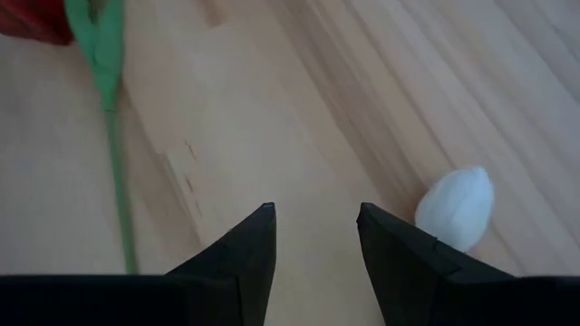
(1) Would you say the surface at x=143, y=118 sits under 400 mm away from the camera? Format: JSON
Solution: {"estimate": true}
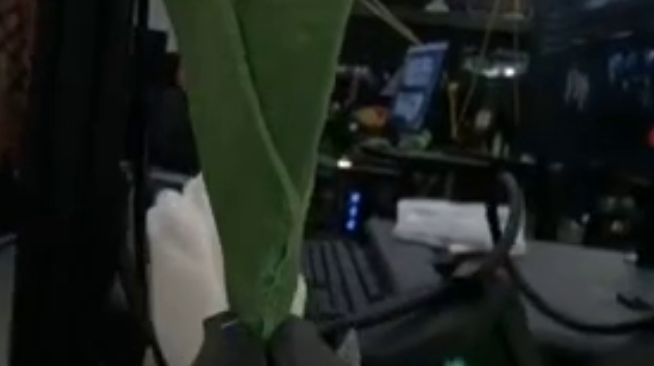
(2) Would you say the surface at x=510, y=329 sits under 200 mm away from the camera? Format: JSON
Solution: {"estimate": false}
